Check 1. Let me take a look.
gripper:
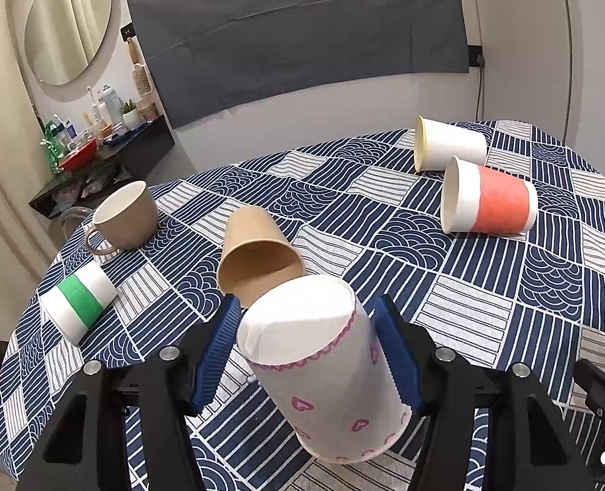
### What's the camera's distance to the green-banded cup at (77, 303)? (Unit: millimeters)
It's roughly 224 mm from the lens.

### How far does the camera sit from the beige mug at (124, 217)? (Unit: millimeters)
Its depth is about 310 mm.

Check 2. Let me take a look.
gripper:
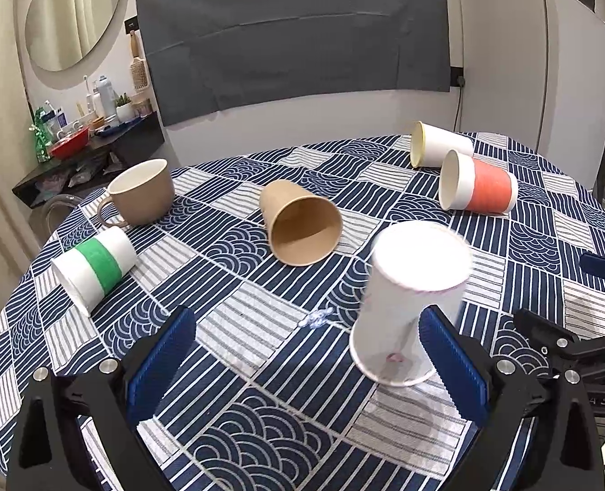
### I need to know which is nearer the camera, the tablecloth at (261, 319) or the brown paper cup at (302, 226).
That would be the tablecloth.

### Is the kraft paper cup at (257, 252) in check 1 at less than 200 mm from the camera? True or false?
false

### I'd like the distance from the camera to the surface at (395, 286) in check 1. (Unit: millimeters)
Around 222 mm.

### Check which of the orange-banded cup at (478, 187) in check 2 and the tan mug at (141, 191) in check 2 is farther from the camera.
The tan mug is the farther one.

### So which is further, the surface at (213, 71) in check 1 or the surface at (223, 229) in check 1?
That would be the surface at (213, 71) in check 1.

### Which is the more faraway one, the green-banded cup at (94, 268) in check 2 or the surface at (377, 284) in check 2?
The green-banded cup at (94, 268) in check 2 lies farther out.

